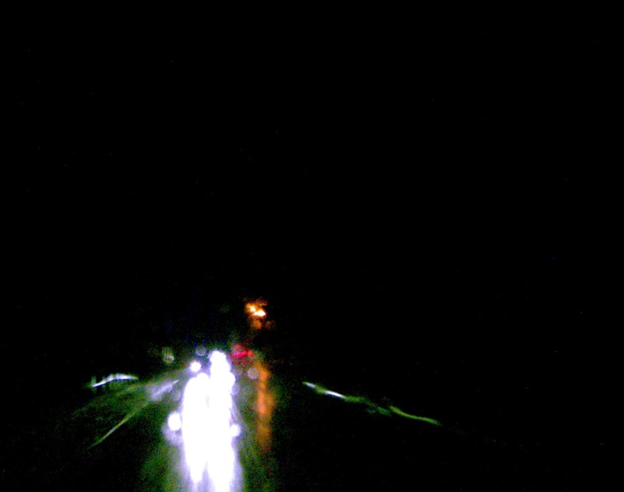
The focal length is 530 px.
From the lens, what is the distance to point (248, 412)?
14488mm

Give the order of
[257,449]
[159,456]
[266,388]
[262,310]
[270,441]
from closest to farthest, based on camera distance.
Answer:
[159,456] → [257,449] → [270,441] → [266,388] → [262,310]

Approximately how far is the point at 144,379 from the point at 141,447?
79.8 feet

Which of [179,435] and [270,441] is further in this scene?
[179,435]

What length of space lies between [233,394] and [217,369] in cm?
1577

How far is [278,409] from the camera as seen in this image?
15.3 metres

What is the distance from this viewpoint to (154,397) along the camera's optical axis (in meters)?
18.3

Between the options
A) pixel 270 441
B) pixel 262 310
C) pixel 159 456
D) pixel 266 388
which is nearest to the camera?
pixel 159 456

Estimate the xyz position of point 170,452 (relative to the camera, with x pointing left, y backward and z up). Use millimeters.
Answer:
(2356, -8453, -3499)

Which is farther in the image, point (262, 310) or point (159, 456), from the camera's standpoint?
point (262, 310)

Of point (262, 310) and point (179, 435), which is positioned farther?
point (262, 310)

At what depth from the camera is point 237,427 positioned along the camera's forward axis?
11487 mm

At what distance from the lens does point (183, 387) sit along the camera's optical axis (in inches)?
983

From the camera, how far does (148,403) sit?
1669 centimetres

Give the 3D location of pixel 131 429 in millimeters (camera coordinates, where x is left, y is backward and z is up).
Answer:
(4020, -11104, -4079)

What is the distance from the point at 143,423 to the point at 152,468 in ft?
17.3

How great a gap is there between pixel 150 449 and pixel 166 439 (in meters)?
1.01

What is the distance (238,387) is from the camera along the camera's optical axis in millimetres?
24457

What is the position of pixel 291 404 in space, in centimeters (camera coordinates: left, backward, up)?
(53, -1674, -501)

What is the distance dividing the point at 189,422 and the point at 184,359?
53835 mm

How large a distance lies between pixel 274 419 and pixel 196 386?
43.7 ft

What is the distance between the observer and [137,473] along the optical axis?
269 inches

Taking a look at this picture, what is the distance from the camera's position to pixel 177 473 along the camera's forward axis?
22.8 ft
